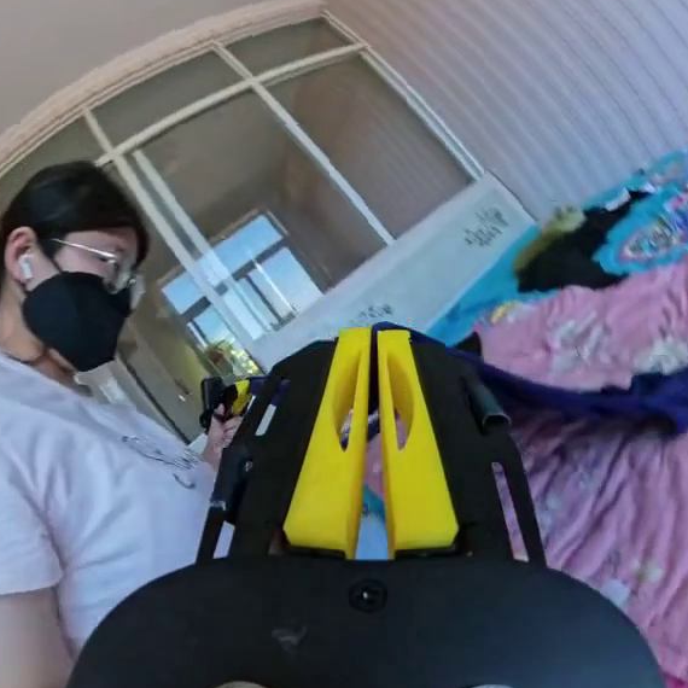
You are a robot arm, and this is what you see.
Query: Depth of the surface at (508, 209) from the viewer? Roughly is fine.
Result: I'd say 205 cm.
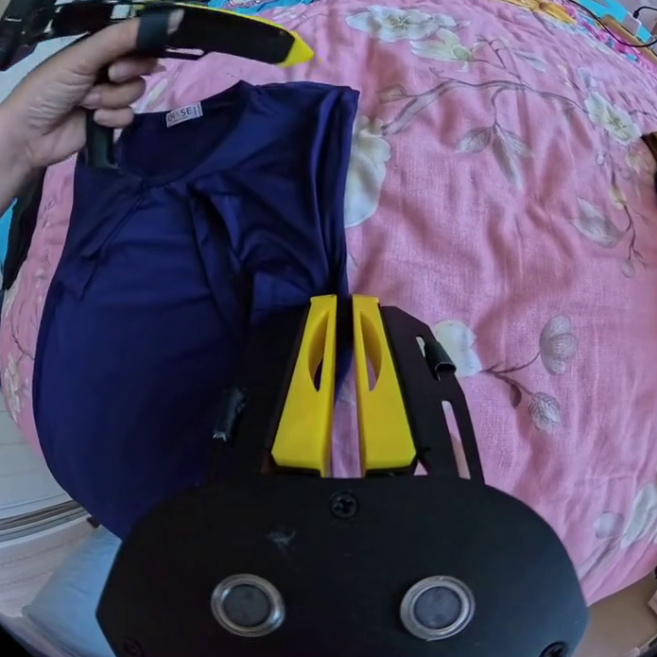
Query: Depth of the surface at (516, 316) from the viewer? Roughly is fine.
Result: I'd say 15 cm.
